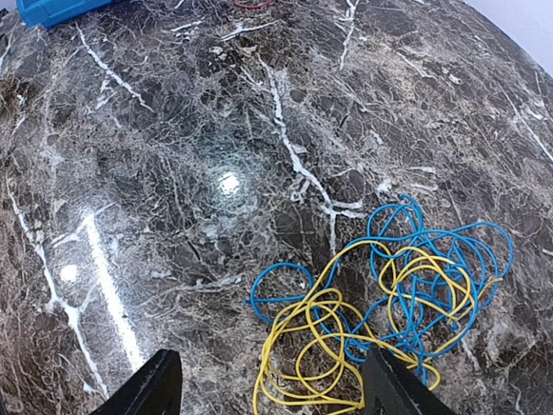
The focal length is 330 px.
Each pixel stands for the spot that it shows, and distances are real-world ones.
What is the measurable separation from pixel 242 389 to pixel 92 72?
1.187ft

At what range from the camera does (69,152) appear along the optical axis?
0.898 feet

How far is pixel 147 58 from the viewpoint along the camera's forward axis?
0.321m

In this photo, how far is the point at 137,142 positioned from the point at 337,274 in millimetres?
205

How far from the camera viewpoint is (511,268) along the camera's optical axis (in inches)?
8.43

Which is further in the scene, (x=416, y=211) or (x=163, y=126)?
(x=163, y=126)

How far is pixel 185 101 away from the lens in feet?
0.951

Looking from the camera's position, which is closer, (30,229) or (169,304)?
(169,304)

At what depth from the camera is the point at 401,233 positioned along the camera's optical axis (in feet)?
0.758

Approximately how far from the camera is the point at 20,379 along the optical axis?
18.9cm

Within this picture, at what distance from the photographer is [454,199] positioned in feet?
0.787

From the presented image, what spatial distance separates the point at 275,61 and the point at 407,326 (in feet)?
0.873

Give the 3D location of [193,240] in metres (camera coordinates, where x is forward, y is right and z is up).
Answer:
(0.235, -0.061, -0.024)

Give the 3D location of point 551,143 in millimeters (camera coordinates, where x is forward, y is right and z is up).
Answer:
(260, 296, 67)

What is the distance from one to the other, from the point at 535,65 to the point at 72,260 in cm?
56.6

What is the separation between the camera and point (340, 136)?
26.7 cm

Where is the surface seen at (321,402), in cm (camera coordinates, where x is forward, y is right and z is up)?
(16.6, 2.6, -11.3)

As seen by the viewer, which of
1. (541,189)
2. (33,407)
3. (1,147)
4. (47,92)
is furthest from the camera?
(47,92)

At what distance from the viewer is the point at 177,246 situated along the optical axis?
234 millimetres

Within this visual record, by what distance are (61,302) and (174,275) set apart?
10.4cm

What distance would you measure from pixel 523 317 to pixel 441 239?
0.098 meters

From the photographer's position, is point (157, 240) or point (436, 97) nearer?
point (157, 240)

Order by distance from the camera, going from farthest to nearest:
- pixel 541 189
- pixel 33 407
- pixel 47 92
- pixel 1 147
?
pixel 47 92, pixel 1 147, pixel 541 189, pixel 33 407
